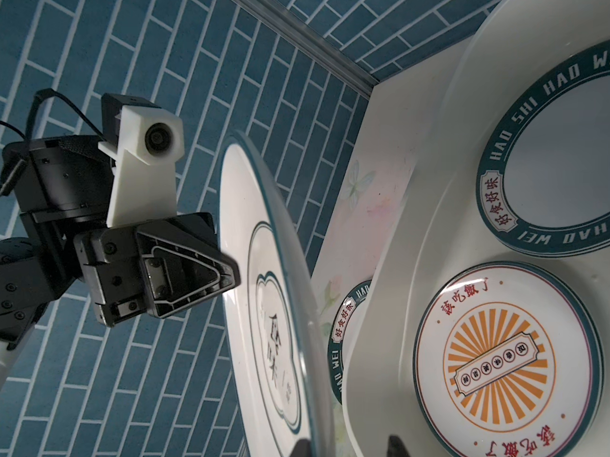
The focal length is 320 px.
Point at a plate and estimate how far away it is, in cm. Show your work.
Location: (507, 343)
Edge pixels: (422, 410), (593, 325)
Apparent span = √((593 − 422)² + (410 − 325)²) = 191 px
True span ≈ 17.4 cm
Depth = focal length × true span / apparent span = 320 × 17.4 / 191 = 29.2 cm
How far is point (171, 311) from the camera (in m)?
0.22
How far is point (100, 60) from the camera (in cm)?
51.6
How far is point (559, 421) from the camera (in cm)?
24.3
